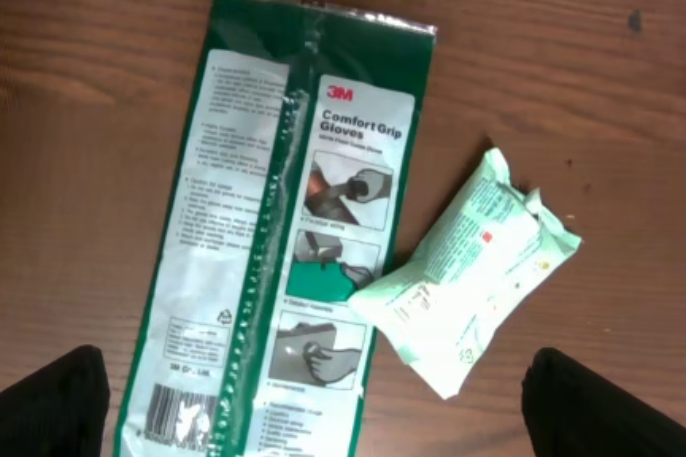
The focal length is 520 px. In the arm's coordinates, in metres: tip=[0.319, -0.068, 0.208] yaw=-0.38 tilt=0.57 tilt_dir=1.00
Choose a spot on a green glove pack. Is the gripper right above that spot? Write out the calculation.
Green glove pack: at (242, 405)
Going straight down, the gripper lands at: (269, 289)
Offset right in the image: about -0.014 m
Offset up in the image: about -0.064 m
Image right, in the arm's axes = (cos(yaw), sin(yaw)) = (cos(-0.38), sin(-0.38)) = (0.929, -0.371)
Image up, in the arm's axes = (-sin(yaw), cos(yaw)) = (0.371, 0.929)
Move = offset right * image right + offset up * image up = -0.014 * (0.929, -0.371) + (-0.064) * (0.371, 0.929) = (-0.037, -0.054) m
Goal = tip + move = (0.319, -0.068) + (-0.037, -0.054) = (0.282, -0.122) m
Distance to move = sqrt((-0.037)^2 + (-0.054)^2) = 0.065 m
Lined up (within 0.02 m)? 0.065 >= 0.02, so no
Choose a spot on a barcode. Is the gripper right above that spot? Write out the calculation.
Barcode: at (178, 414)
Going straight down, the gripper lands at: (269, 289)
Offset right in the image: about -0.048 m
Offset up in the image: about -0.068 m
Image right, in the arm's axes = (cos(yaw), sin(yaw)) = (cos(-0.38), sin(-0.38)) = (0.929, -0.371)
Image up, in the arm's axes = (-sin(yaw), cos(yaw)) = (0.371, 0.929)
Move = offset right * image right + offset up * image up = -0.048 * (0.929, -0.371) + (-0.068) * (0.371, 0.929) = (-0.070, -0.045) m
Goal = tip + move = (0.319, -0.068) + (-0.070, -0.045) = (0.249, -0.113) m
Distance to move = sqrt((-0.070)^2 + (-0.045)^2) = 0.083 m
Lined up (within 0.02 m)? 0.083 >= 0.02, so no
